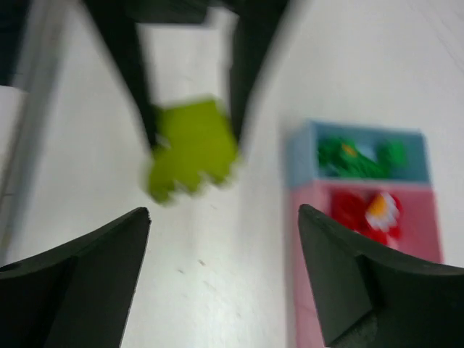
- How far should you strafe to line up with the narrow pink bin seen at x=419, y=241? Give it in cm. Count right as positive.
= 24.8
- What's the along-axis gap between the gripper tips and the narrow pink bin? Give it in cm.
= 9.0
